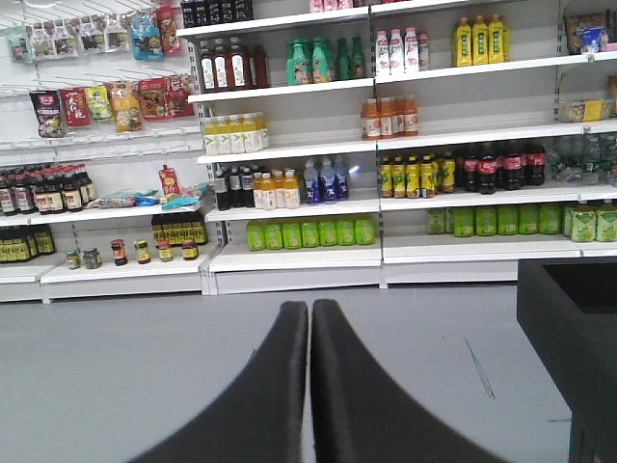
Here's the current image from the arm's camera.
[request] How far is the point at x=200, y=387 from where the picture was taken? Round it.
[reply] 170 cm
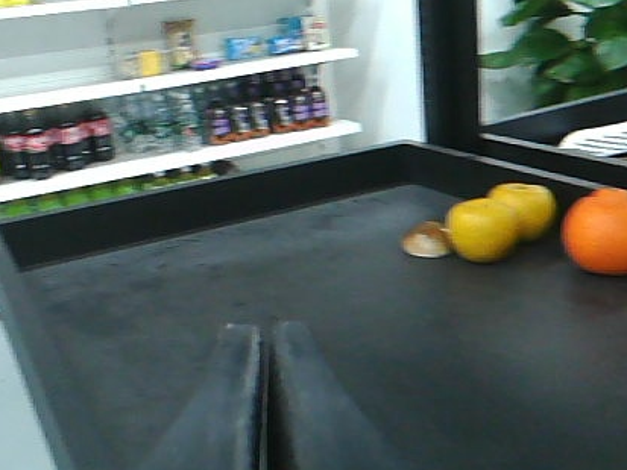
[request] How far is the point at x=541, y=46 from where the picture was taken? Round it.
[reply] 270 cm
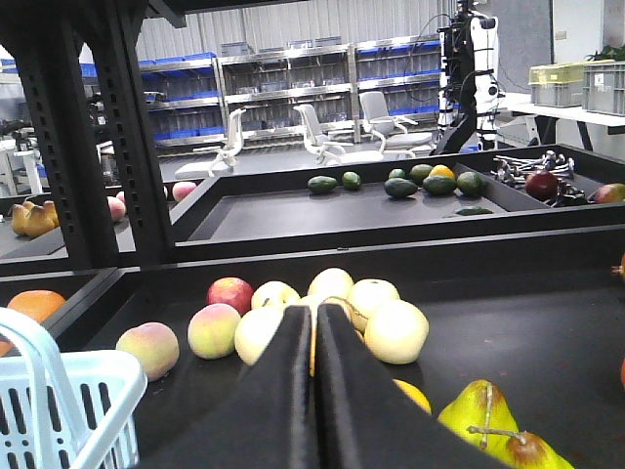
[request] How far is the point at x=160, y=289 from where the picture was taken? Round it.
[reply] 87 cm
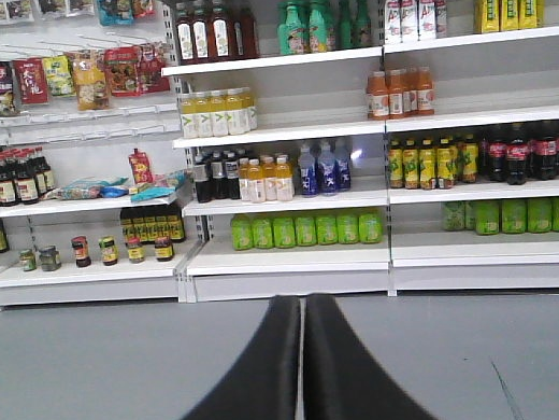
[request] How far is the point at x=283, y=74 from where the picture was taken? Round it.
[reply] 233 cm
